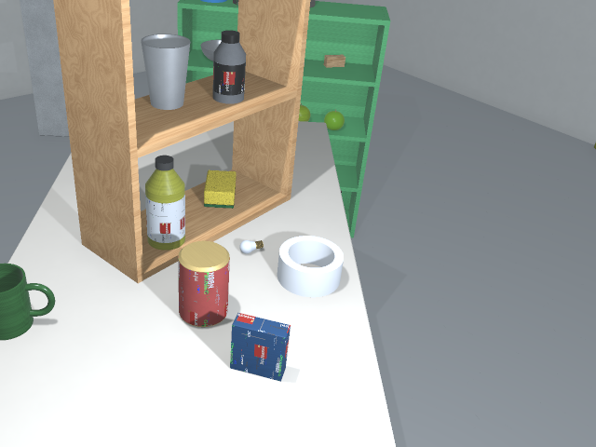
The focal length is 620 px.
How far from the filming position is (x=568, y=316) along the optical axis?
2.35 meters

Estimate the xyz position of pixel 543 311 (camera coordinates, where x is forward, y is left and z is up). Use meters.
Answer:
(2.357, -0.903, -0.325)

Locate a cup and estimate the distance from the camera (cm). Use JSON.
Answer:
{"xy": [166, 69], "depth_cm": 95.4}

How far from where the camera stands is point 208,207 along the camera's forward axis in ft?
3.86

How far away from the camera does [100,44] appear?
2.657 feet

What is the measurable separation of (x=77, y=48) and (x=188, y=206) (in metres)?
0.40

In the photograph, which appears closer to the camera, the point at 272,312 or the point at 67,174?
the point at 272,312

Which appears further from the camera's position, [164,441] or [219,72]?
[219,72]

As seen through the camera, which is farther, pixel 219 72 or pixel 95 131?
pixel 219 72

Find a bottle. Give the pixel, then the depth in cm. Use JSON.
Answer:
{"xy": [165, 206], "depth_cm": 100.1}

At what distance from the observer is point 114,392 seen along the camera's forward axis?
0.80 m

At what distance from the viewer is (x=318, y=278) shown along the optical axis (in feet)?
3.22

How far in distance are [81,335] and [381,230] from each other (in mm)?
1968

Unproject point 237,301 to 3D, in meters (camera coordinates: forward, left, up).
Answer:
(0.975, 0.095, -0.122)

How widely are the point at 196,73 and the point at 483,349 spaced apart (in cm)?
150.5

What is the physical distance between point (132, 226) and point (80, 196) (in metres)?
0.13

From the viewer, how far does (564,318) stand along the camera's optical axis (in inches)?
92.00

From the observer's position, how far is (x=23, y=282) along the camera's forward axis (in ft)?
2.76

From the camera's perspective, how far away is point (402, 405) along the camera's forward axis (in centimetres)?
190.4

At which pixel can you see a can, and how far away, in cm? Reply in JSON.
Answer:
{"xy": [203, 283], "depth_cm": 86.8}
